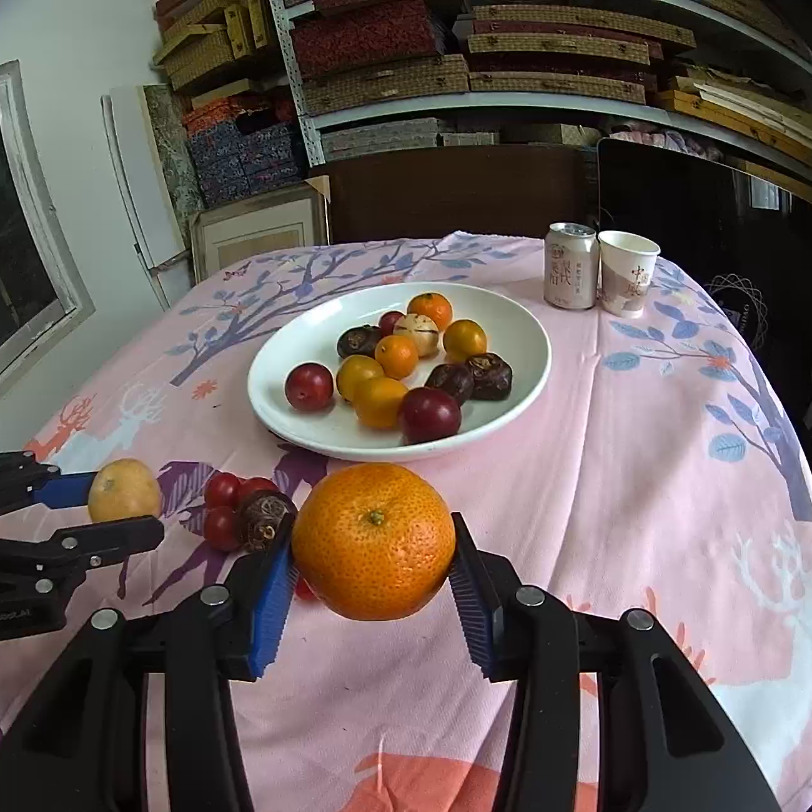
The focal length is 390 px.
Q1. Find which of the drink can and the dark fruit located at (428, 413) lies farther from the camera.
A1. drink can

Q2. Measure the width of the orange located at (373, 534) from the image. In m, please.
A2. 0.045

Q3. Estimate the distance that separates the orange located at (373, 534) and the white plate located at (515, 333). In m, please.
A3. 0.285

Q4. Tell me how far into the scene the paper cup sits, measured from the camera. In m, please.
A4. 0.298

